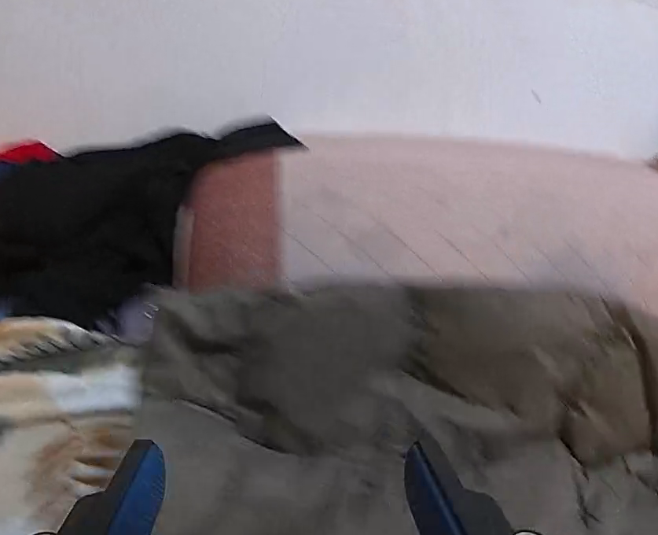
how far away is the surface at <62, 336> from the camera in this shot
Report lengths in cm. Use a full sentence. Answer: The z-distance from the camera to the surface at <62, 336> is 42.9 cm.
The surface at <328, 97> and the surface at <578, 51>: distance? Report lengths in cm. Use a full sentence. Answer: distance from the surface at <328, 97> to the surface at <578, 51> is roughly 41.6 cm
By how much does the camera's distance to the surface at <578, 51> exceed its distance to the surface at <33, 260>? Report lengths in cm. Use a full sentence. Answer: The camera's distance to the surface at <578, 51> is greater than its distance to the surface at <33, 260> by 16.3 cm.
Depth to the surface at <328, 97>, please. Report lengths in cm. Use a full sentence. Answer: The surface at <328, 97> has a depth from the camera of 65.2 cm.
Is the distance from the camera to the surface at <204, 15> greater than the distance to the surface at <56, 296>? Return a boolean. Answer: true
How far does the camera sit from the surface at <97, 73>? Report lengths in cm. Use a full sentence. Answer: The camera sees the surface at <97, 73> at a depth of 59.2 cm.
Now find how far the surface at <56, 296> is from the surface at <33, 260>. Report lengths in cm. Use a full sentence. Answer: A string stretched from the surface at <33, 260> to the surface at <56, 296> would measure 6.8 cm.
